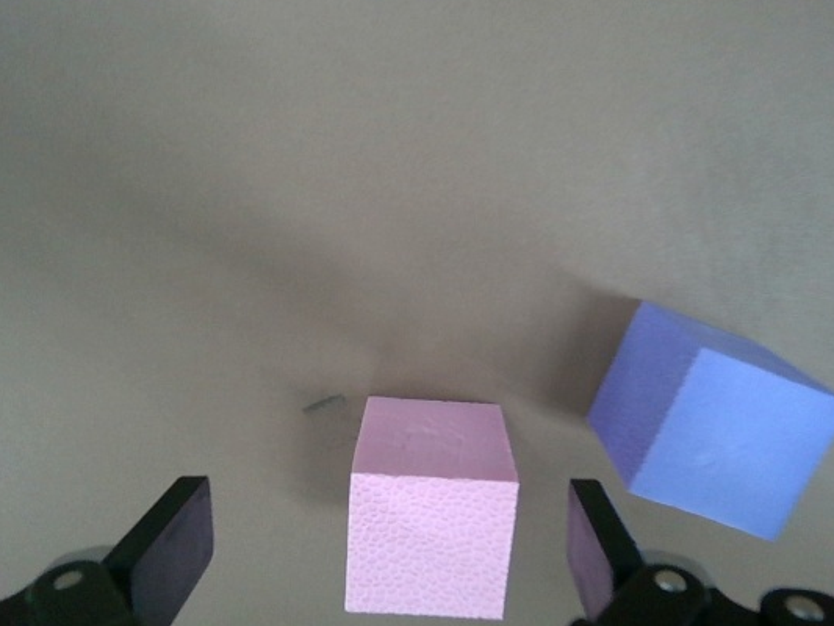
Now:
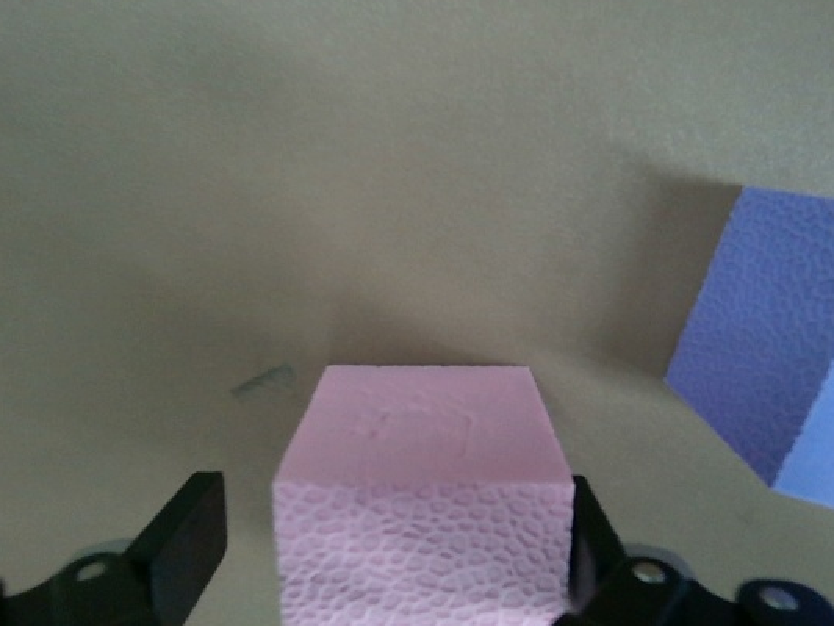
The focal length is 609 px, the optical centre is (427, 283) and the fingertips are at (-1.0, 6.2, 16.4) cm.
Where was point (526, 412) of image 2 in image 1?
[495, 436]
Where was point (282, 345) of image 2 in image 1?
[339, 381]
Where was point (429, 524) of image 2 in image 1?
[437, 501]
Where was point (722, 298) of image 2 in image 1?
[621, 371]
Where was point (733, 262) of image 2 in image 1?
[629, 349]
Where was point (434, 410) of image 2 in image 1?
[439, 432]
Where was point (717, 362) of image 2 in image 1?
[613, 412]
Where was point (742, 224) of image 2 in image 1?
[637, 326]
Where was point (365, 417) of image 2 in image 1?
[397, 435]
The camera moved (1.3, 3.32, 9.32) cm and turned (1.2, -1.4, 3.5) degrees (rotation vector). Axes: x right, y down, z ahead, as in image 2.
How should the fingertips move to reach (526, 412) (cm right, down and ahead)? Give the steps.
In image 1: (495, 436)
Lens distortion: small
With the camera's turn undone = (495, 436) rotated by (-1.2, 1.4, -3.5) degrees = (520, 445)
Shift in y = 445 - 412 = 33 px
Pixels from centre = 445 - 283 = 162 px
Depth = (focal length × move down - pixels from centre × move ahead) / shift = (609 × 3.32 - 162 × 9.32) / 33 = (2021.88 - 1509.84) / 33 = 512.04 / 33 = 15.5 cm
Right of the camera = (x - centre x) × depth / focal length = (526 - 427) × 15.5 / 609 = 2.5 cm
Down from the camera = (y - centre y) × depth / focal length = (412 - 283) × 15.5 / 609 = 3.3 cm
From the fingertips = (right, down, depth) - fingertips = (2.5, 3.3, 15.5) - (-1.0, 6.2, 16.4) = (3.5, -2.9, -0.9) cm
Is that point where the fingertips would close? no
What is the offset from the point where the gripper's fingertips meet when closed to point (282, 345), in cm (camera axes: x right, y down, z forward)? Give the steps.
In image 1: (339, 381)
Lens distortion: small
With the camera's turn undone = (339, 381) rotated by (-1.2, 1.4, -3.5) degrees = (360, 399)
Shift in x = 360 - 282 = 78 px
Pixels from centre = 360 - 427 = -67 px
Depth = (focal length × move right - pixels from centre × move ahead) / shift = (609 × 1.3 - (-67) × 9.32) / 78 = (791.7 - (-624.44)) / 78 = 1416.14 / 78 = 18.2 cm
Right of the camera = (x - centre x) × depth / focal length = (282 - 427) × 18.2 / 609 = -4.3 cm
Down from the camera = (y - centre y) × depth / focal length = (345 - 283) × 18.2 / 609 = 1.9 cm
From the fingertips = (right, down, depth) - fingertips = (-4.3, 1.9, 18.2) - (-1.0, 6.2, 16.4) = (-3.3, -4.3, 1.8) cm
Is that point where the fingertips would close? no
